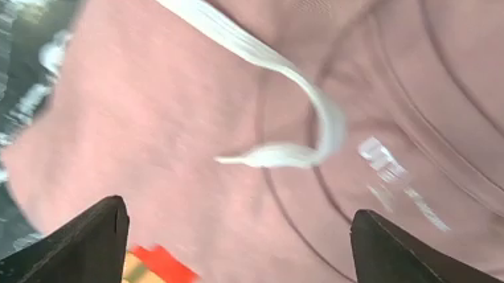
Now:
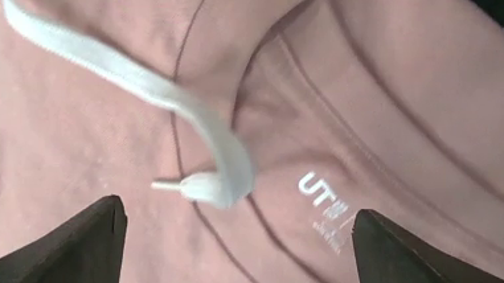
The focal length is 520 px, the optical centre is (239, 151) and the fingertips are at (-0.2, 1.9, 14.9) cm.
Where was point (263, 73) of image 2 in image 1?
[350, 47]
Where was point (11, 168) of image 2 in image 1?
[91, 128]
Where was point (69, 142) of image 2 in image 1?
[159, 102]
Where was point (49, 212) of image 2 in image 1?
[124, 171]
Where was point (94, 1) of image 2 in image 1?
out of view
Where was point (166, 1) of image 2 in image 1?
out of view
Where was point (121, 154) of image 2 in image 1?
[207, 116]
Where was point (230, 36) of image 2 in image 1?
[331, 11]
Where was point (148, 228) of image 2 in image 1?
[216, 190]
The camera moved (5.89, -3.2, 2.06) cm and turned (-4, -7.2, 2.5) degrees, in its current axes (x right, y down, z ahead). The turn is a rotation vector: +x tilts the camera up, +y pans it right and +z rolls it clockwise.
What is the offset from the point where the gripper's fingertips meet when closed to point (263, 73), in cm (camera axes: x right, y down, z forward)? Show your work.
Same point in image 1: (350, 47)
Lens distortion: small
With the camera's turn undone = (350, 47) rotated by (4, 7.2, -2.5) degrees = (417, -2)
Parallax in x = 417 - 263 = 154 px
Pixels from centre = 417 - 239 = 178 px
Depth = (focal length * move right - pixels from centre * move ahead) / parallax = (520 * 5.89 - 178 * 2.06) / 154 = (3062.8 - 366.68) / 154 = 2696.12 / 154 = 17.5 cm
Right of the camera = (x - centre x) * depth / focal length = (263 - 239) * 17.5 / 520 = 0.8 cm
Down from the camera = (y - centre y) * depth / focal length = (73 - 151) * 17.5 / 520 = -2.6 cm
Offset = (right, down, depth) - fingertips = (0.8, -2.6, 17.5) - (-0.2, 1.9, 14.9) = (1.0, -4.5, 2.6) cm
Would closing now pinch that exact spot? no
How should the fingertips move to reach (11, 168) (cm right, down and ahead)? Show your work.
Same point in image 1: (91, 128)
Lens distortion: small
With the camera's turn undone = (91, 128) rotated by (4, 7.2, -2.5) degrees = (157, 97)
Parallax in x = 157 - 11 = 146 px
Pixels from centre = 157 - 239 = -82 px
Depth = (focal length * move right - pixels from centre * move ahead) / parallax = (520 * 5.89 - (-82) * 2.06) / 146 = (3062.8 - (-168.92)) / 146 = 3231.72 / 146 = 22.1 cm
Right of the camera = (x - centre x) * depth / focal length = (11 - 239) * 22.1 / 520 = -9.7 cm
Down from the camera = (y - centre y) * depth / focal length = (168 - 151) * 22.1 / 520 = 0.7 cm
Offset = (right, down, depth) - fingertips = (-9.7, 0.7, 22.1) - (-0.2, 1.9, 14.9) = (-9.5, -1.2, 7.2) cm
Would closing now pinch that exact spot? no
